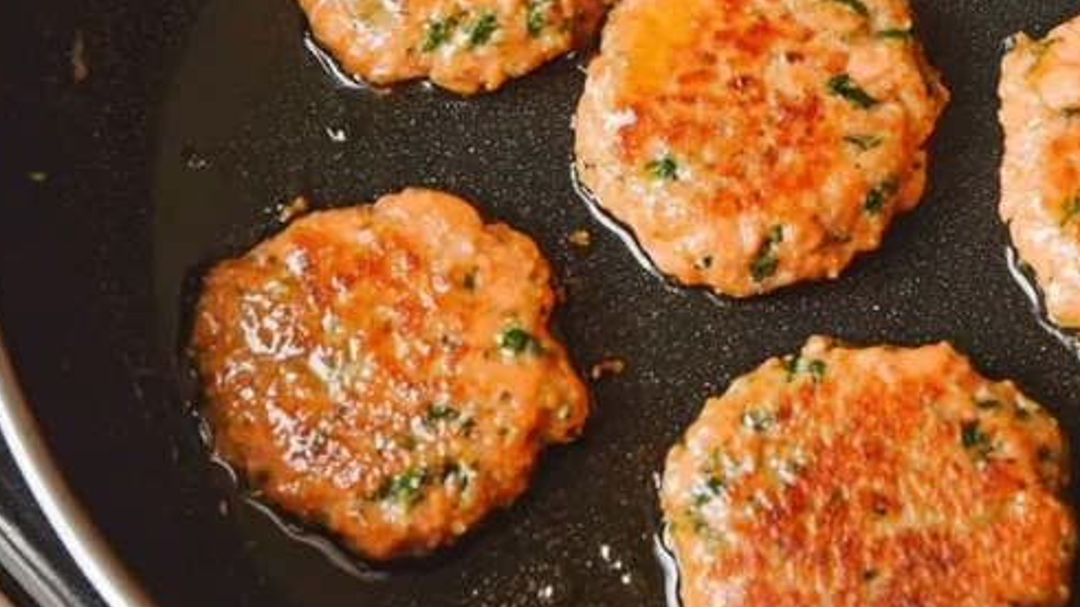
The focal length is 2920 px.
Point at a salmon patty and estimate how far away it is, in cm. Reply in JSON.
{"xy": [865, 531], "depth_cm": 51.7}
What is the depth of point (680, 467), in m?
0.527
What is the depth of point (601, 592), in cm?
52.8
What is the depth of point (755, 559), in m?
0.515
